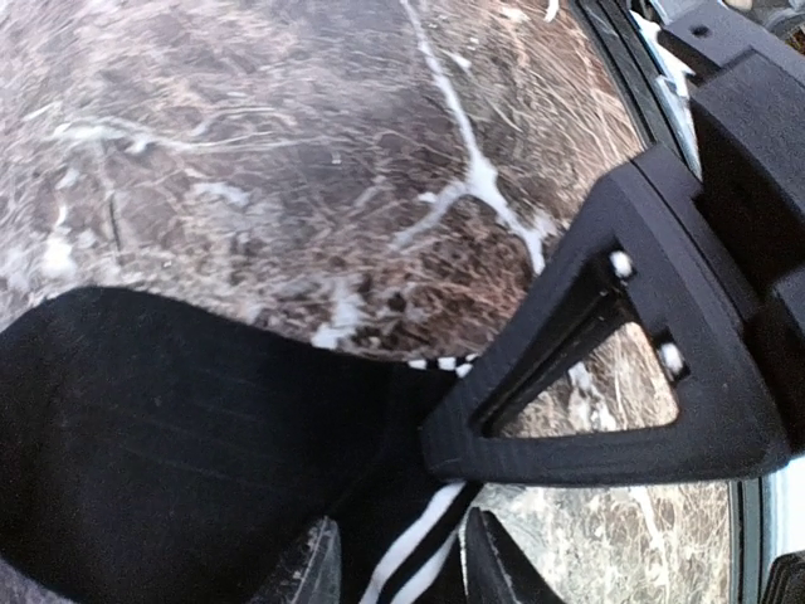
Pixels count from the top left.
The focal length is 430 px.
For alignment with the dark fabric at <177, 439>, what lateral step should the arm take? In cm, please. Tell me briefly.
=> 5.2cm to the left.
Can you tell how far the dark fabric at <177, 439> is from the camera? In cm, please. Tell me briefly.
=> 8.8cm or so.
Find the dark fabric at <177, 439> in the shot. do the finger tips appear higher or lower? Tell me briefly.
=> In the shot, the finger tips appear lower than the dark fabric at <177, 439>.
